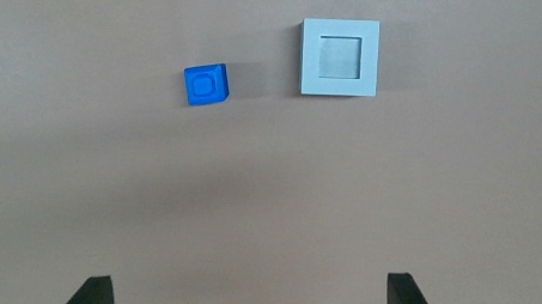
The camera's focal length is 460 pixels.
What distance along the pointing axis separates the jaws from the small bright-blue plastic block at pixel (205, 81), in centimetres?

Roughly 40.4 cm.

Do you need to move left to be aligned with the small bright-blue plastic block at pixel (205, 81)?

Yes

